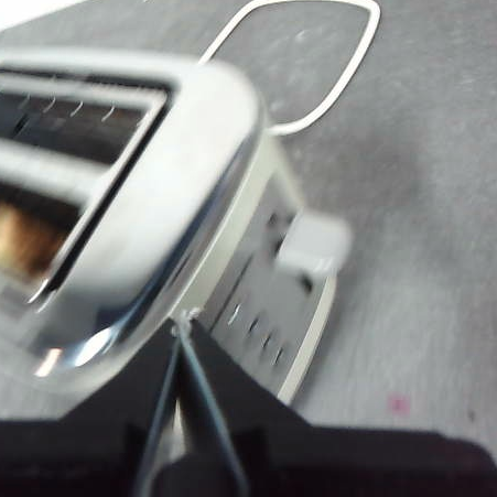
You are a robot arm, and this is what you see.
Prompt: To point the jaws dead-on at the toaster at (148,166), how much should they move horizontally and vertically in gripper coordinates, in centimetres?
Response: 1.7 centimetres left / 2.2 centimetres up.

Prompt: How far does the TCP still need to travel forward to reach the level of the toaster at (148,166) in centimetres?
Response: About 9.0 centimetres.

